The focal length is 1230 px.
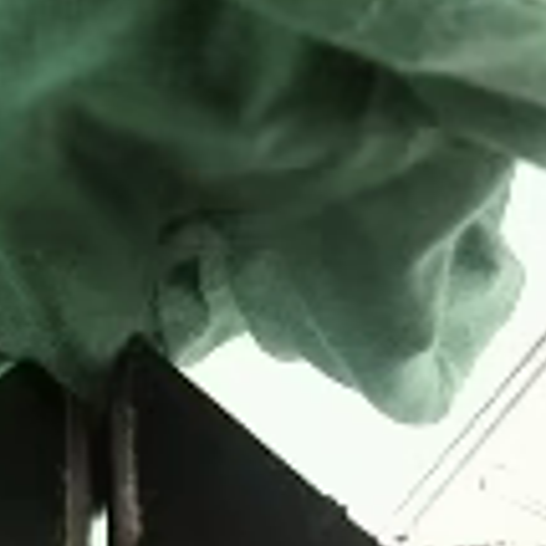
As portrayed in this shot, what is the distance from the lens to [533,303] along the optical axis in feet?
1.559

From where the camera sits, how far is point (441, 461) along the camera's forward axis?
451mm

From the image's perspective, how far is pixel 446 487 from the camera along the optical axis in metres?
0.463

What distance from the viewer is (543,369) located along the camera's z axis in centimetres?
50.8

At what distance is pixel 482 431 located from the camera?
1.560 feet
